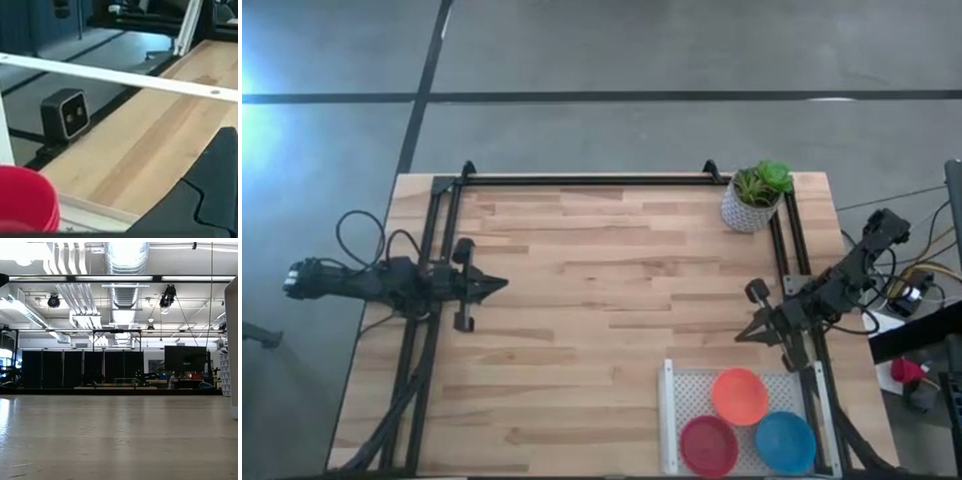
1. depth from camera for the spot at (x=103, y=12)
[mm]
~922 millimeters
2. Depth ordering question: the spot at (x=34, y=197) in front of the spot at (x=172, y=131) relative to the camera? Answer yes or no.
yes
3. Depth to the spot at (x=99, y=72), please. [mm]
~286 millimeters
4. Can you tell me whether the spot at (x=194, y=76) or the spot at (x=86, y=177) is closer to the camera?
the spot at (x=86, y=177)
5. How far from the spot at (x=29, y=203) is the spot at (x=103, y=12)? [mm]
~671 millimeters
6. what is distance of the spot at (x=29, y=203) to the camera
[mm]
~323 millimeters
